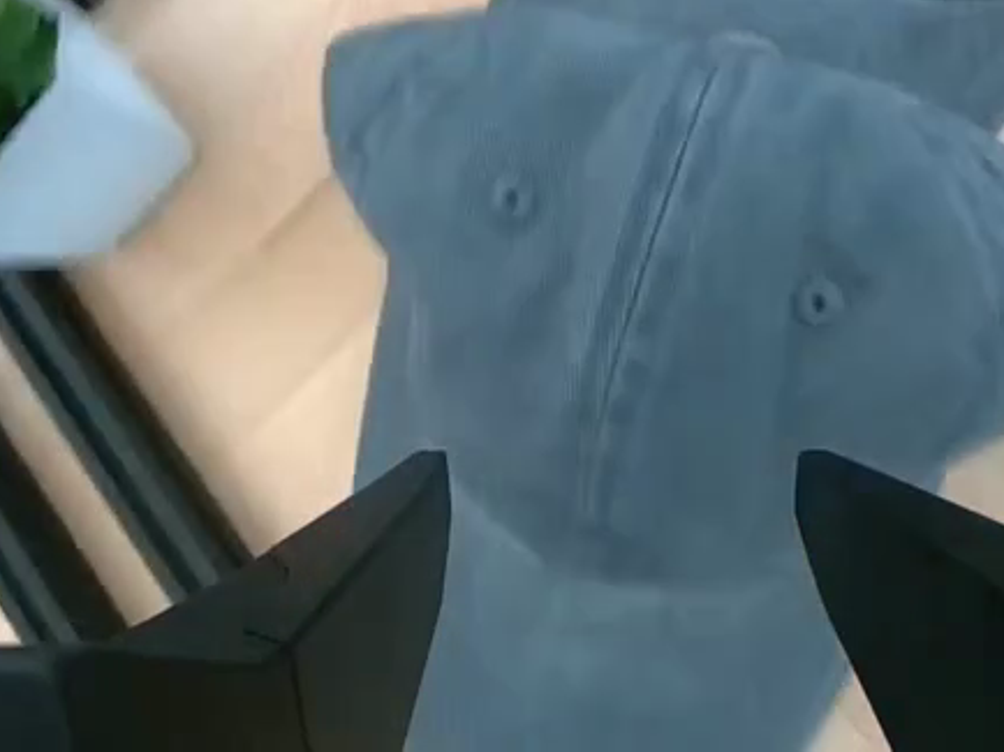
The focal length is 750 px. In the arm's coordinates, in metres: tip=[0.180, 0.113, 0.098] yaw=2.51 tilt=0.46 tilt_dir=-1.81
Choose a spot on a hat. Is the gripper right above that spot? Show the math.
Hat: at (736, 267)
Where the gripper would land: (638, 450)
Offset right in the picture ≈ 0.021 m
Offset up in the picture ≈ 0.036 m
Picture right, in the arm's axes = (cos(yaw), sin(yaw)) = (cos(2.51), sin(2.51)) = (-0.807, 0.590)
Picture up, in the arm's axes = (-sin(yaw), cos(yaw)) = (-0.590, -0.807)
Move = offset right * picture right + offset up * picture up = 0.021 * (-0.807, 0.590) + 0.036 * (-0.590, -0.807) = (-0.038, -0.017) m
New position = tip + move = (0.180, 0.113) + (-0.038, -0.017) = (0.142, 0.096) m
Length of the move = sqrt((-0.038)^2 + (-0.017)^2) = 0.042 m
Lined up (within 0.02 m)? 0.042 >= 0.02, so no
